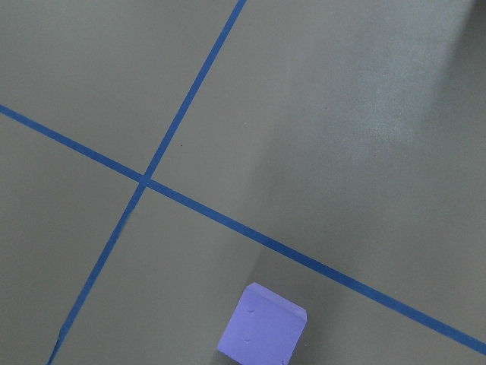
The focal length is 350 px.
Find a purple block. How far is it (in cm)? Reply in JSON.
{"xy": [262, 327], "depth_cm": 31.2}
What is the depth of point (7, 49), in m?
0.50
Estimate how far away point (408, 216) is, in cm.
36.9
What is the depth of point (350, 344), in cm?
35.3
